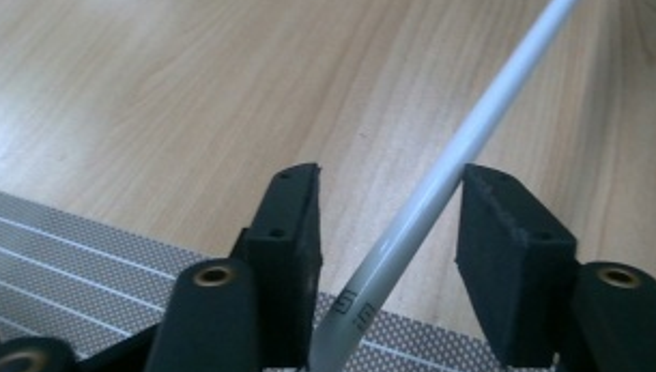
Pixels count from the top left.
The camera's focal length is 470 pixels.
straight-line distance the stick at (x=465, y=147) to the surface at (x=590, y=338) ... 5.8 cm
3D dist the surface at (x=261, y=248) to the surface at (x=33, y=175) ... 21.3 cm
distance camera to the surface at (x=590, y=338) ... 6.2 cm
spatial distance the surface at (x=530, y=248) to the surface at (x=222, y=138) ... 17.2 cm
more distant of the surface at (x=300, y=252) / the stick at (x=465, y=147) ... The stick at (x=465, y=147)
the surface at (x=422, y=327) / the surface at (x=300, y=252) distance ... 8.8 cm
the surface at (x=422, y=327) depth (from camera) ... 15.0 cm
